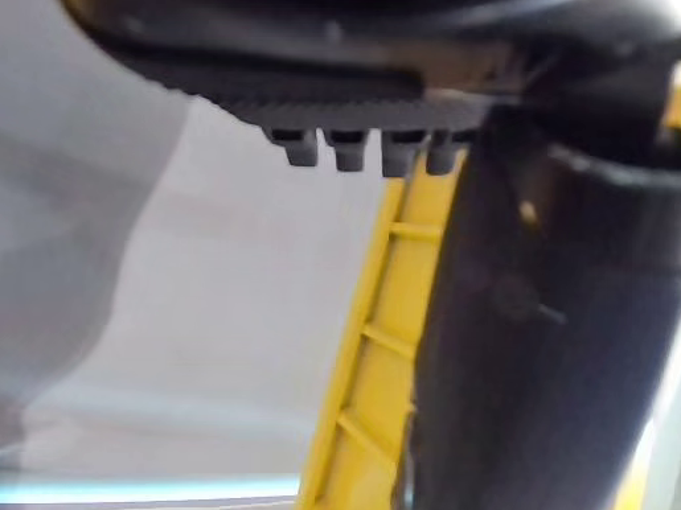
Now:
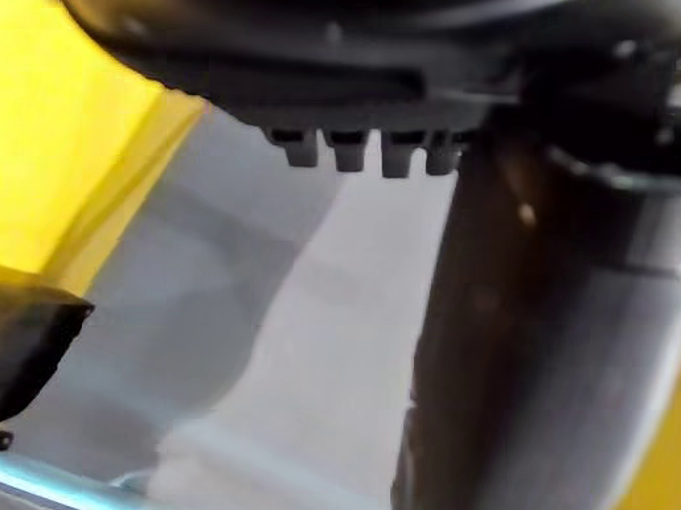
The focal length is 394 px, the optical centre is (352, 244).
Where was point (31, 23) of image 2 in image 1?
out of view
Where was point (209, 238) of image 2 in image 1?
[25, 184]
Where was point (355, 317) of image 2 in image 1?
[230, 249]
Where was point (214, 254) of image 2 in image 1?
[37, 203]
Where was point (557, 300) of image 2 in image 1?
on the gripper
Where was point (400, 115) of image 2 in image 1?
on the gripper
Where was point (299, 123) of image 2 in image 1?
on the gripper
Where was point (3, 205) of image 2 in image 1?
out of view
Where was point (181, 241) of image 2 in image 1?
out of view
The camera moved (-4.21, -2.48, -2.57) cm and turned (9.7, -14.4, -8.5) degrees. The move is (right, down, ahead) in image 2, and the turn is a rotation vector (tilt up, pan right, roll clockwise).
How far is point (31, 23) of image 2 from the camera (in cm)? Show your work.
Match in image 1: out of view, so can't triangulate
Depth by eye ≈ 19.0 cm
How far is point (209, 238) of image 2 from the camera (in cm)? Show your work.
Match in image 1: (25, 184)
Lens distortion: small
With the camera's turn undone = (25, 184) rotated by (-9.7, 14.4, 8.5) degrees = (175, 222)
Disparity in x = 175 - 209 = -34 px
Pixels from centre = 175 - 352 = -177 px
Depth = (focal length × move right - pixels from centre × move ahead) / disparity = (394 × (-4.21) - (-177) × (-2.57)) / (-34) = (-1658.74 - 454.89) / (-34) = -2113.63 / (-34) = 62.2 cm
